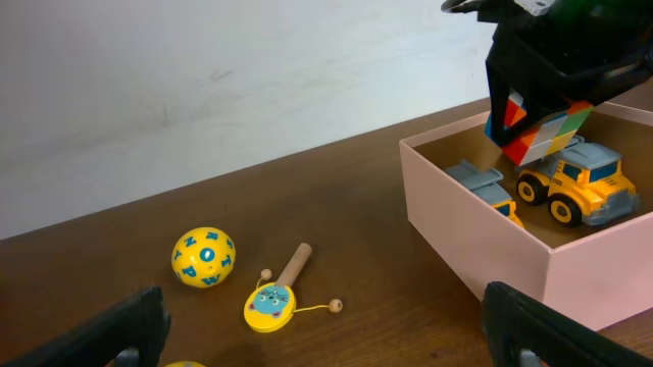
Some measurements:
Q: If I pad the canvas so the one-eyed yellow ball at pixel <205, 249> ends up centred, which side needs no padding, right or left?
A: Right
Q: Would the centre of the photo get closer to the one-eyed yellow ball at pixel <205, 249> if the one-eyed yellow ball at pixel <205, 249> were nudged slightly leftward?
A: No
